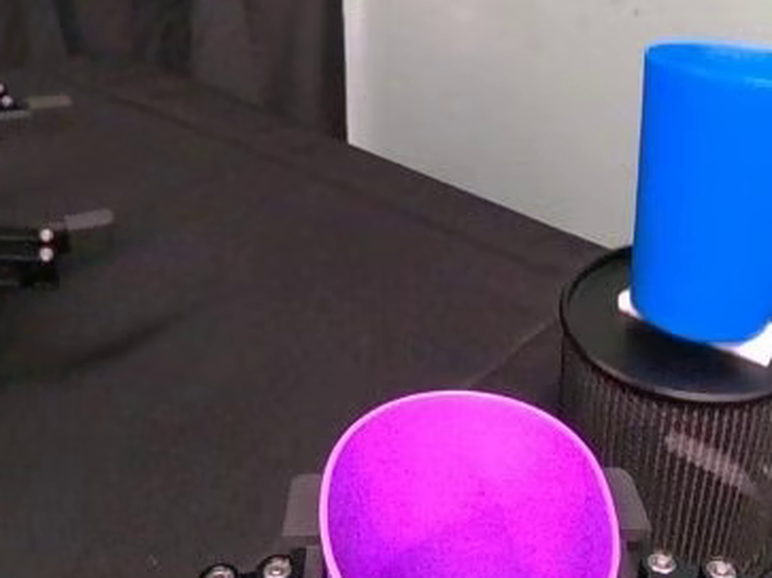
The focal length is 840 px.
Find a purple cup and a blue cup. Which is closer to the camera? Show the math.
Purple cup: at (468, 517), depth ≈ 17.0 cm
Blue cup: at (747, 126), depth ≈ 22.0 cm
Depths: 17.0 < 22.0
Closer to the camera: purple cup
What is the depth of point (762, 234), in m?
0.235
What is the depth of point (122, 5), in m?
0.830
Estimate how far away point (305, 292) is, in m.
0.463
